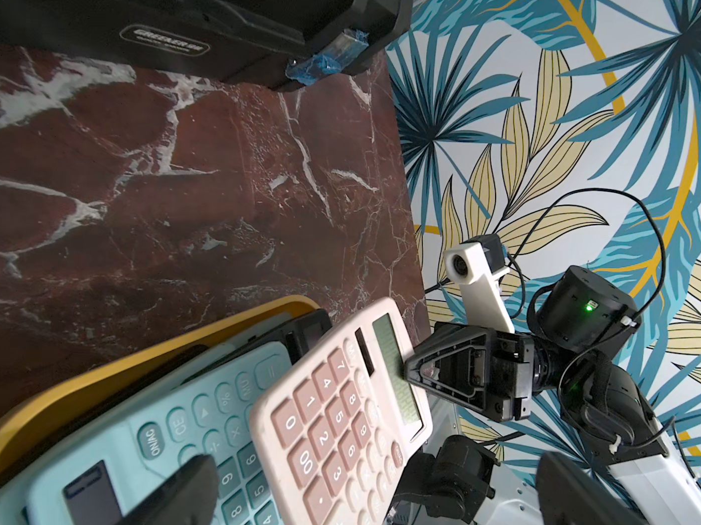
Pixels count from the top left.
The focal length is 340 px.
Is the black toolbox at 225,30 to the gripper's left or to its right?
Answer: Left, judging by the image.
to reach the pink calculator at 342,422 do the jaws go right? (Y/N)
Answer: N.
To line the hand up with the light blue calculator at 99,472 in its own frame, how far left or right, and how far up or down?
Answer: Move 12.8 centimetres to the left and 5.7 centimetres down.
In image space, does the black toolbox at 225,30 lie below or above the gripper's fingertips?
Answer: The black toolbox at 225,30 appears above the gripper's fingertips in the picture.
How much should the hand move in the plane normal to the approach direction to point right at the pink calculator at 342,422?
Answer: The in-plane displacement from the gripper axis to the pink calculator at 342,422 amounts to 2.0 centimetres to the left and 7.2 centimetres down.
